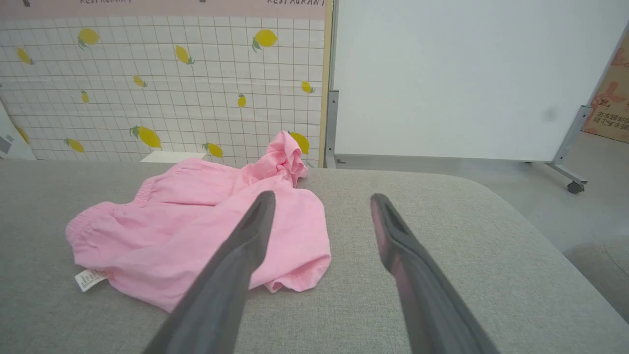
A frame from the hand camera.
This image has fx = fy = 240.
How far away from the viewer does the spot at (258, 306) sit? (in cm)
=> About 21.8 cm.
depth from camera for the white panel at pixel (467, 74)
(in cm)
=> About 99.3 cm.
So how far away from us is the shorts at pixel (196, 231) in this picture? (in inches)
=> About 9.4 in.
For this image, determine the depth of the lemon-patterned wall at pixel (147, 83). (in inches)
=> About 32.9 in.
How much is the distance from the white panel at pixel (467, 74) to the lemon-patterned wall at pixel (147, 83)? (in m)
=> About 1.236 m.
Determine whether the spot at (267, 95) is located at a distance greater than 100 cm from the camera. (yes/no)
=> No.
